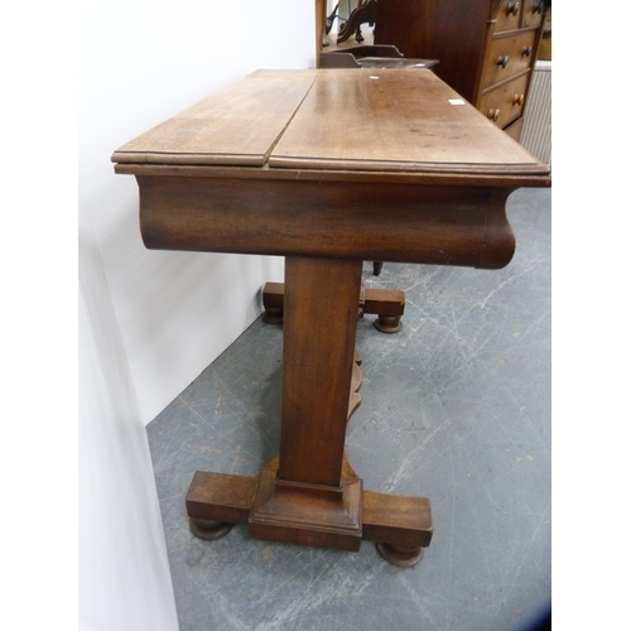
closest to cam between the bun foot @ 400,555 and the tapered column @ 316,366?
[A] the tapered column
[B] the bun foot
[A]
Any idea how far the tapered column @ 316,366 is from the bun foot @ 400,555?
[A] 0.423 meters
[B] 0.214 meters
[A]
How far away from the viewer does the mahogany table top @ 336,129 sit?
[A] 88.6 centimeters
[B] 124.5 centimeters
[A]
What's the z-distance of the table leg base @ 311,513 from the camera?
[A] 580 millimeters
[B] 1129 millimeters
[B]
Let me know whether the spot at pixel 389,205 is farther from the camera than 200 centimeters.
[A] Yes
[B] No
[B]
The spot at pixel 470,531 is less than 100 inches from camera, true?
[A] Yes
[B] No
[A]
